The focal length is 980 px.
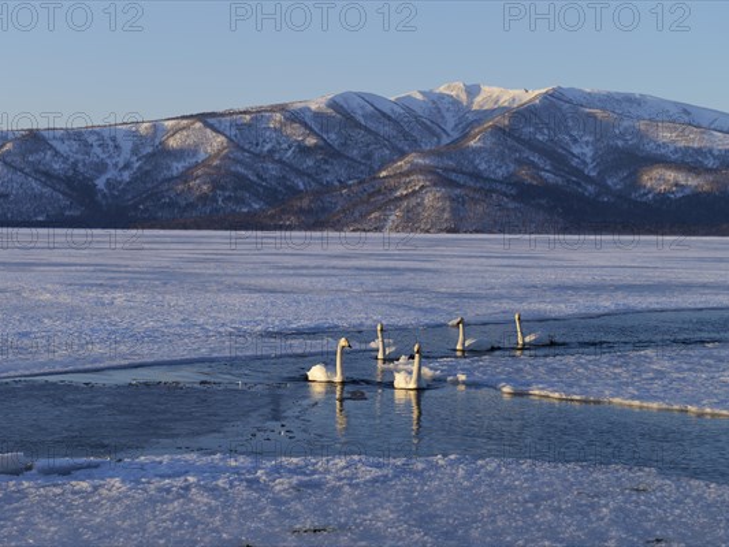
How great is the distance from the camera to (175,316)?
3478 cm

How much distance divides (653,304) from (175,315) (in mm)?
20574

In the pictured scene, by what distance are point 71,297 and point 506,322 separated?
18278mm

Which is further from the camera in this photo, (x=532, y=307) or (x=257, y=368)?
(x=532, y=307)

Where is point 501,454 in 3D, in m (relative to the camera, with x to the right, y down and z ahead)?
(2.32, 3.07, 16.56)

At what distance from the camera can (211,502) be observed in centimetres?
1358

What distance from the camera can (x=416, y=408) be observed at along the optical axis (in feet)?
67.8

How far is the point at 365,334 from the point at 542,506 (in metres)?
19.3

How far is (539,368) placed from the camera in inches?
1011

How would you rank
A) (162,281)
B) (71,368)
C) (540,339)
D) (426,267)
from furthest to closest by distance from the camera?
(426,267), (162,281), (540,339), (71,368)

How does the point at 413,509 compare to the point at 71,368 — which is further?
the point at 71,368

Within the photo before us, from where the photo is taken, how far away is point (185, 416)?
64.6 ft

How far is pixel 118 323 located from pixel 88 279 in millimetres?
19823

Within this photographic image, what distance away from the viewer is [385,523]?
12.8m

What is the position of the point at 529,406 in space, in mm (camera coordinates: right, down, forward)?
(3547, 2858, 20971)

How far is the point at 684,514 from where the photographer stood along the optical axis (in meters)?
13.3

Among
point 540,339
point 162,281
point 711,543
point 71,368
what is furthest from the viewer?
point 162,281

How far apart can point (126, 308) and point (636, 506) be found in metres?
26.8

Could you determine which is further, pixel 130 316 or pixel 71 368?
pixel 130 316

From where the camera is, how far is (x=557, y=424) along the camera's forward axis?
1911cm

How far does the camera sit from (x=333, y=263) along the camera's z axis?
237ft

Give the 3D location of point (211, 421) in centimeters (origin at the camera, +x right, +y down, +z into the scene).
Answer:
(-301, 292, 1923)

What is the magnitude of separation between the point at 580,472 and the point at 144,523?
6886 mm
